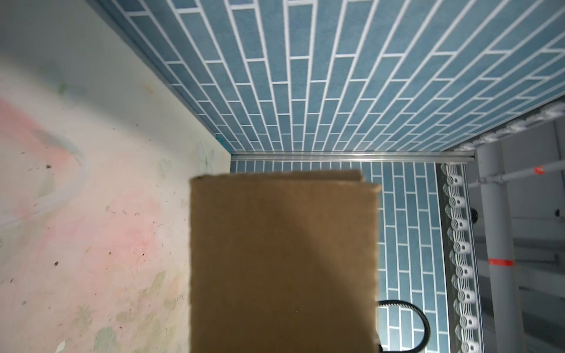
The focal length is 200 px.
Question: Tell me how far into the scene pixel 60,27 sits, measured from the camera.
Answer: Approximately 23.2cm.

Question: Tell me how far into the scene pixel 49,295 sits, measured from the camera.
Answer: Approximately 22.3cm.

Question: Tell me how far into the scene pixel 74,246 sits, measured from the camera.
Answer: Approximately 24.8cm.

